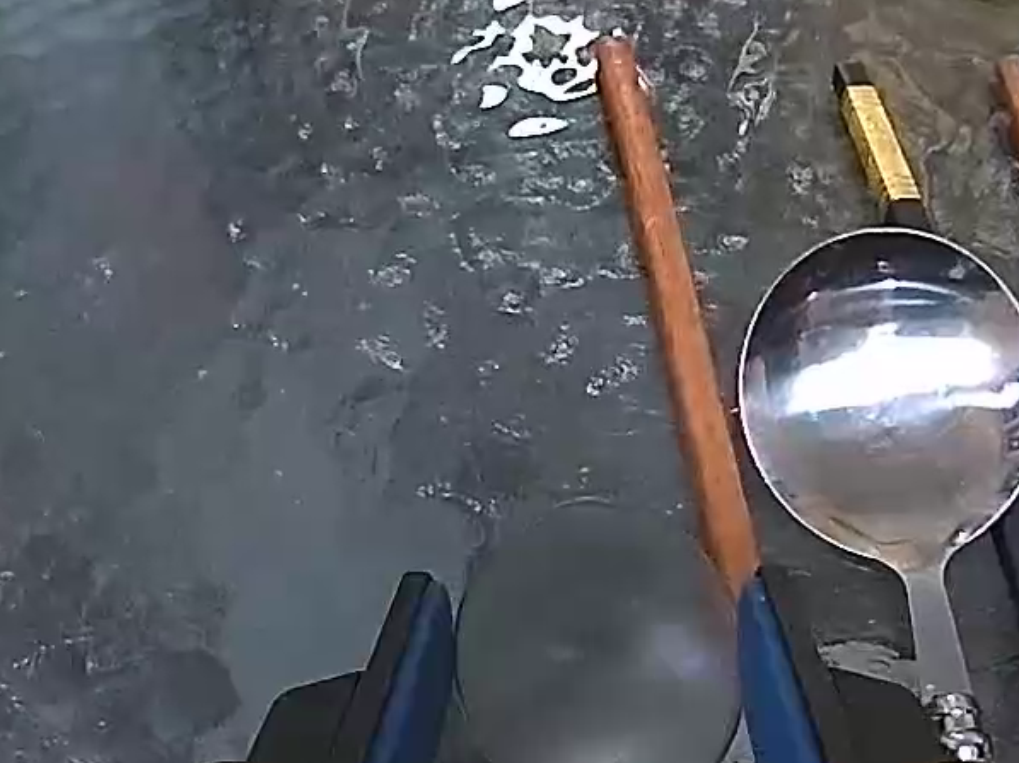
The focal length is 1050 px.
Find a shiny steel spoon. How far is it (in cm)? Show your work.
Position in the image: (890, 390)
Edge pixels: (756, 464), (1007, 507)
Apparent size = √((1007 - 756)² + (507 - 464)²) = 255 px
Real size ≈ 3.7 cm
Depth = focal length × real size / apparent size = 1050 × 3.7 / 255 = 15.2 cm
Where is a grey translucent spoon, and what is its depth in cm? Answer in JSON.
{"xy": [596, 622], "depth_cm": 13.6}
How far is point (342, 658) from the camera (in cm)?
13.5
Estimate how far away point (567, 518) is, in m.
0.149
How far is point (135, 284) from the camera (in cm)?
17.3
